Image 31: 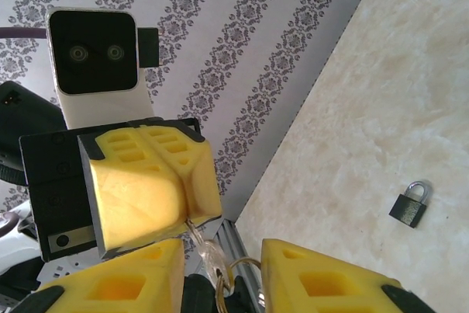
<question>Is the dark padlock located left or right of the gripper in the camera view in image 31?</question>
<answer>Right</answer>
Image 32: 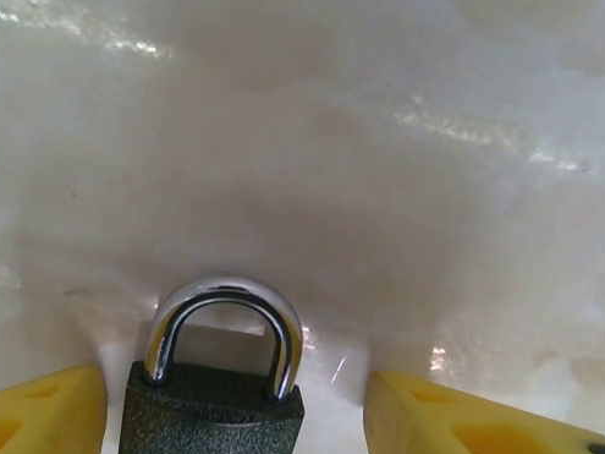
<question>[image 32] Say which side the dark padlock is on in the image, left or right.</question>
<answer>Left</answer>
